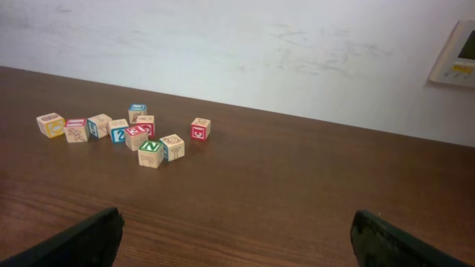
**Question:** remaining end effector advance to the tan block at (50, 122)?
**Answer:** 302 mm

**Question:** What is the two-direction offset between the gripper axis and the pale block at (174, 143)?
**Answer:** 102 mm left, then 108 mm down

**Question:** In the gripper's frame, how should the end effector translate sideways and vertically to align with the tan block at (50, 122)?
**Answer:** 317 mm left, then 81 mm down

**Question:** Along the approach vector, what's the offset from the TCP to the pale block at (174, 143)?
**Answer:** 278 mm

